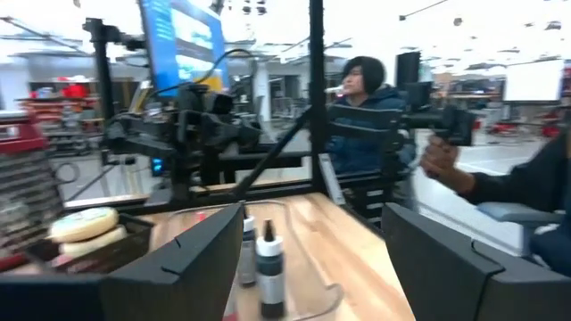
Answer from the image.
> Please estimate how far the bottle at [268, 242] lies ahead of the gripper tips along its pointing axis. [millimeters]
185 millimeters
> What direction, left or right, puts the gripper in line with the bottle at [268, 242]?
Left
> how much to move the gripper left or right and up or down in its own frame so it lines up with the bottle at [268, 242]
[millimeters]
33 millimeters left, then 143 millimeters down
